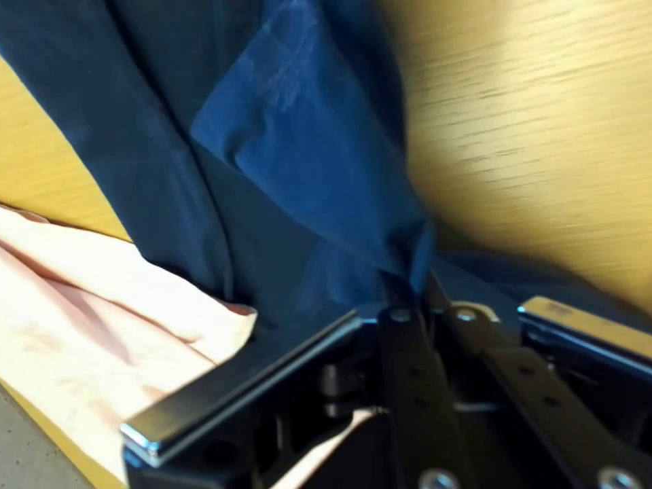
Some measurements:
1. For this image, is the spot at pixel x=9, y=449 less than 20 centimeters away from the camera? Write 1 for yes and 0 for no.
0
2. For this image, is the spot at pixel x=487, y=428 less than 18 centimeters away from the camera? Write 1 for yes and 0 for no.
1
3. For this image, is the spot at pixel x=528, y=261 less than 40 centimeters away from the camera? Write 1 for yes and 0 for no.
1
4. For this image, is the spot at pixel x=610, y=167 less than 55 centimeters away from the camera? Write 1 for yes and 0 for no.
1
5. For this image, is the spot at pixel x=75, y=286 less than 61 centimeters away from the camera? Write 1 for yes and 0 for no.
1
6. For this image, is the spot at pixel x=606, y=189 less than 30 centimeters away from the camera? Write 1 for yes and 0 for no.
1
